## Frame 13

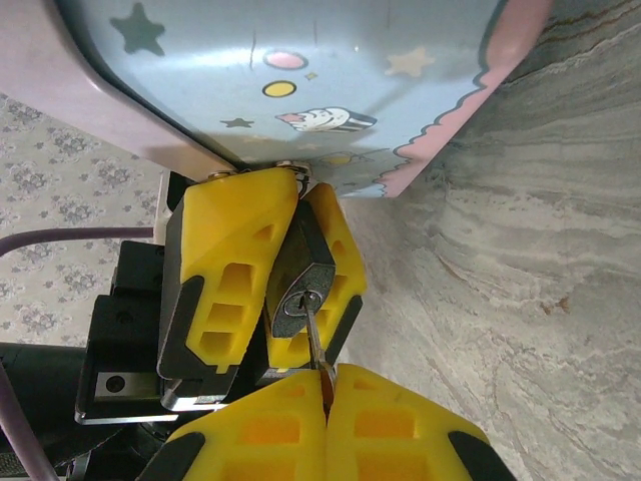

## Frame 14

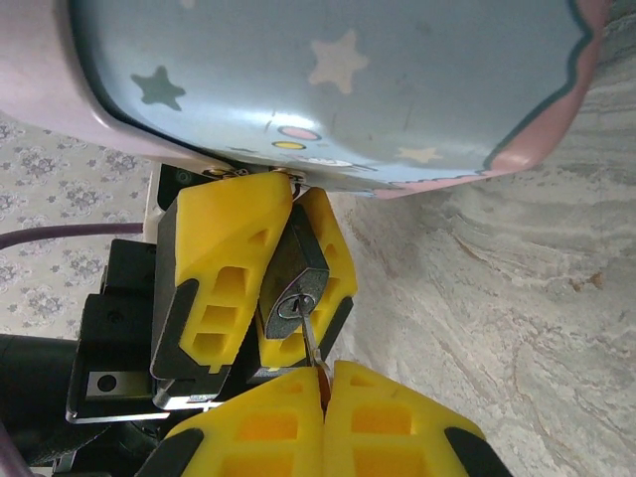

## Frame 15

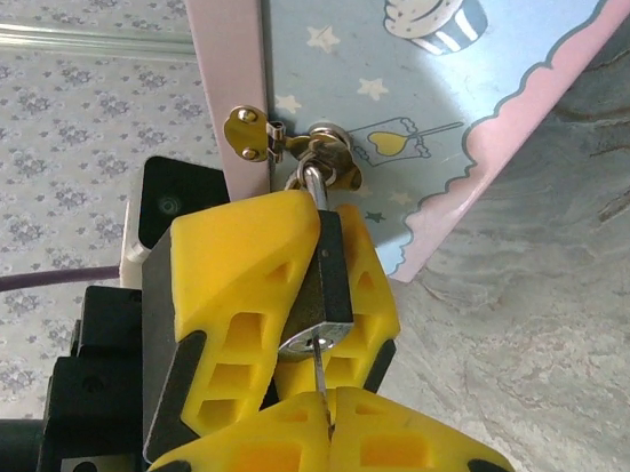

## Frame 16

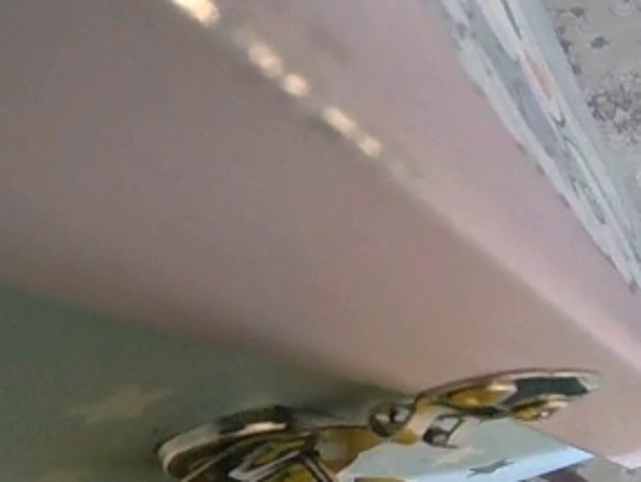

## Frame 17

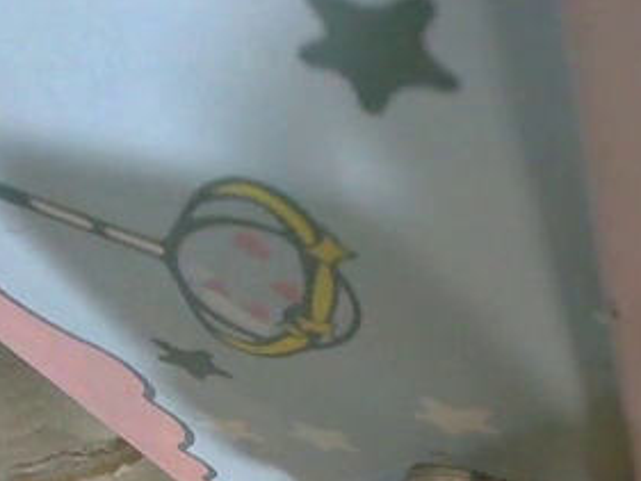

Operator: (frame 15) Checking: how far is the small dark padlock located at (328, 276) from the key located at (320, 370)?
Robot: About 2.3 cm.
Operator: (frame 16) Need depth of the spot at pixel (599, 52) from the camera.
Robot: About 74.5 cm.
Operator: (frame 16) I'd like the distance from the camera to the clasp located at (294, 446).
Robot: About 7.7 cm.
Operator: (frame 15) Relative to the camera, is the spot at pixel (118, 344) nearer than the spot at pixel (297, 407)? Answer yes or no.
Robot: No.
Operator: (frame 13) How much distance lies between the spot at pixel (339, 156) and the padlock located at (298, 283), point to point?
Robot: About 3.6 cm.
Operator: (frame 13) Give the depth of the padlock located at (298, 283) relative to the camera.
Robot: About 10.4 cm.
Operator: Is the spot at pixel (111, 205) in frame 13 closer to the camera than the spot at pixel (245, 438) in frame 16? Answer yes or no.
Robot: No.
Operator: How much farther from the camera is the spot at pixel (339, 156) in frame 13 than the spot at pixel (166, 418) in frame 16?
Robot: 3.2 cm.
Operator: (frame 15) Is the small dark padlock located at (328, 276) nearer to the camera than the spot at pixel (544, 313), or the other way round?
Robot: The small dark padlock located at (328, 276).
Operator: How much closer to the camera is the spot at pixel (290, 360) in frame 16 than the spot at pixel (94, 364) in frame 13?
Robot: 7.1 cm.
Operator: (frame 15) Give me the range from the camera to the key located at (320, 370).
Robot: About 10.1 cm.
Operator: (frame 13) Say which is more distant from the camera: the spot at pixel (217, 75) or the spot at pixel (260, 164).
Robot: The spot at pixel (260, 164).
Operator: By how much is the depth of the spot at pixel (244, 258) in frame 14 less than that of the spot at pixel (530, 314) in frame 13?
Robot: 2.1 cm.
